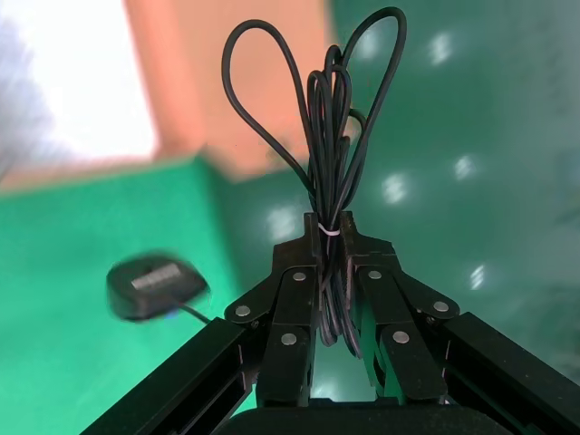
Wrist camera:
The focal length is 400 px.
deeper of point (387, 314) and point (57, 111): point (57, 111)
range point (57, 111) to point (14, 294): 7.0 inches
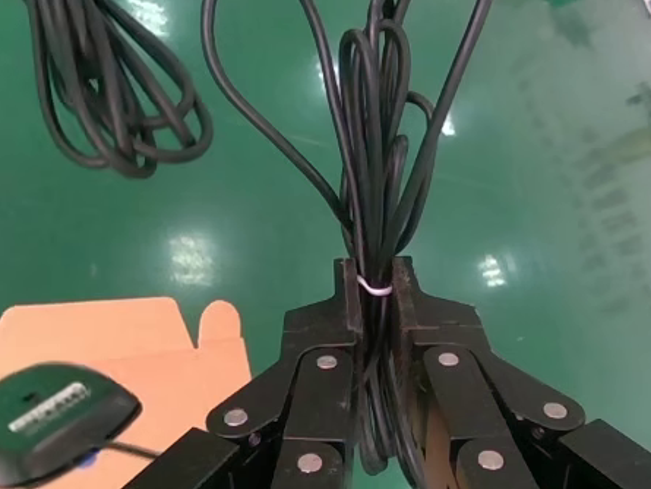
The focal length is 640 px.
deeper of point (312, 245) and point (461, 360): point (312, 245)
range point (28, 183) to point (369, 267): 19.9 inches
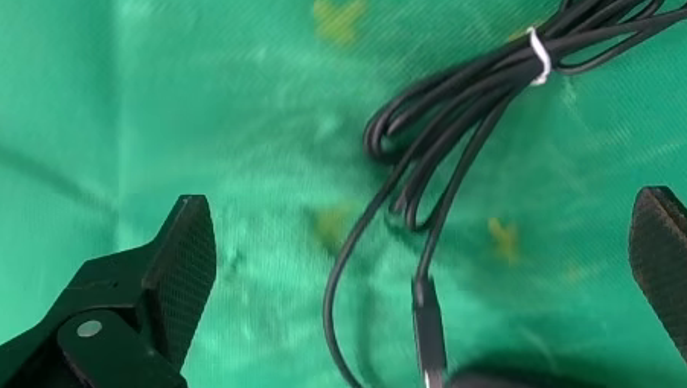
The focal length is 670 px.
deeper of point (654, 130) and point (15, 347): point (654, 130)
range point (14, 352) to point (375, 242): 4.3 inches
